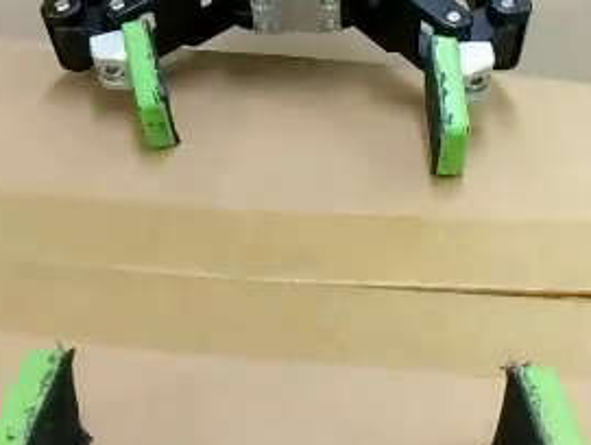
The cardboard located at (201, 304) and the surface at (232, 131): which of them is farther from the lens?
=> surface at (232, 131)
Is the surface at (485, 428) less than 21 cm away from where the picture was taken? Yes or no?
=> yes
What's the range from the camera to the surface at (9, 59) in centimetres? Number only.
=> 27.4
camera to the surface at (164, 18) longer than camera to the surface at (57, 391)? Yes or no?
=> yes
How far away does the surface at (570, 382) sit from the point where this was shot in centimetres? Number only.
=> 16.0
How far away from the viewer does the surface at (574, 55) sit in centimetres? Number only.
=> 55.7
